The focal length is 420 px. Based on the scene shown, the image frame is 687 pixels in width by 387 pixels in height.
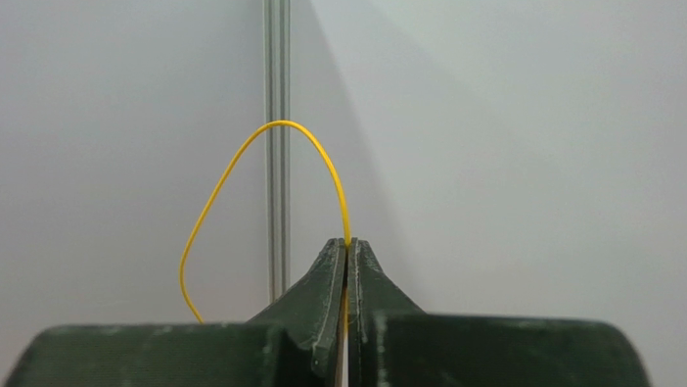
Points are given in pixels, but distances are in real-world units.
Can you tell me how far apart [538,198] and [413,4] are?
0.953 ft

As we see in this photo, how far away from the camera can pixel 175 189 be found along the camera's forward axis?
2.208ft

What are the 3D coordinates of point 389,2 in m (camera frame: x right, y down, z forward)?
(0.062, -0.258, 0.573)

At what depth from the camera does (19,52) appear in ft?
1.67

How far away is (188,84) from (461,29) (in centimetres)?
41.0

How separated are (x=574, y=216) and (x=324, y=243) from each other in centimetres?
41.3

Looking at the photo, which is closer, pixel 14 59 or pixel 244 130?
pixel 14 59

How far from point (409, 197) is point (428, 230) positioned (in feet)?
0.17

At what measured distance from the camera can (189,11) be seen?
63.4 cm

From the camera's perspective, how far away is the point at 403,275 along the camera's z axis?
623 millimetres

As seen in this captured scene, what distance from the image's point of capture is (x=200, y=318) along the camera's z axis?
731mm

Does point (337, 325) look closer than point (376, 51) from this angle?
Yes

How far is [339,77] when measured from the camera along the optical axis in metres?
0.66

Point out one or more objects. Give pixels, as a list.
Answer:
- yellow cable (271, 124)

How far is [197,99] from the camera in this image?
26.33 inches

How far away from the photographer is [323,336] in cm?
6.9

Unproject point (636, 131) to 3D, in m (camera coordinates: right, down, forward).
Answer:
(0.278, -0.058, 0.396)

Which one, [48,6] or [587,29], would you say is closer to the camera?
[587,29]
